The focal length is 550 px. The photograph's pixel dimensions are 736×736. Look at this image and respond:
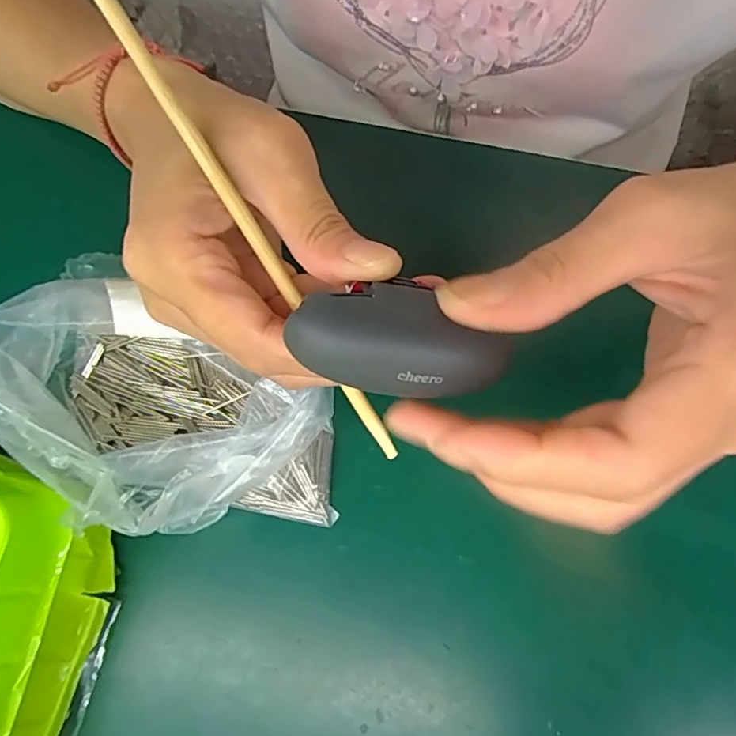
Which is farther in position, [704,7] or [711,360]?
[704,7]

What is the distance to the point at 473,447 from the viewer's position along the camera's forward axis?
0.450 ft

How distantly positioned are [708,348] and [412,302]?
0.240 feet

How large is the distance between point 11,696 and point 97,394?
0.360 ft

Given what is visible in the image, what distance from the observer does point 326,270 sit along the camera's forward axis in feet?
0.540

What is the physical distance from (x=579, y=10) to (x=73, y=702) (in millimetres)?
327

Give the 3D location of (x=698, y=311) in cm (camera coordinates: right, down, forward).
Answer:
(8.1, -1.4, 13.2)

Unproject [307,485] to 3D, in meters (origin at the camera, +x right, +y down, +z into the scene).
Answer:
(-0.023, 0.046, 0.221)

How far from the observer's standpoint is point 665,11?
21.7 centimetres

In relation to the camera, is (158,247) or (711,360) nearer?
(711,360)

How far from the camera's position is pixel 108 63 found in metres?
0.202

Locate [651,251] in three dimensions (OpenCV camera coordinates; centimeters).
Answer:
(7.3, -3.0, 13.9)

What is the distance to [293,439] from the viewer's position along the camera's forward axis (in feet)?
0.677

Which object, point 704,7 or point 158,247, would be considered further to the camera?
point 704,7

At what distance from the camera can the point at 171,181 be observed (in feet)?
0.548

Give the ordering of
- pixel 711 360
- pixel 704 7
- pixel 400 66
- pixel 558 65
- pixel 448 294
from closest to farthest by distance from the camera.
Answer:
1. pixel 711 360
2. pixel 448 294
3. pixel 704 7
4. pixel 558 65
5. pixel 400 66

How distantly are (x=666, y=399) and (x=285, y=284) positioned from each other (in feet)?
0.366

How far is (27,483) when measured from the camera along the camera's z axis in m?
0.195

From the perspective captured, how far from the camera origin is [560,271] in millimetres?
141

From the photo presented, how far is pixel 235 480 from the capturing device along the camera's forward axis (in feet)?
0.645

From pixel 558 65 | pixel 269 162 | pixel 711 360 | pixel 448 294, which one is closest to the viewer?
pixel 711 360

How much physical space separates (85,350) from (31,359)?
23 millimetres

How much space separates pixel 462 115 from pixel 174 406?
9.12 inches
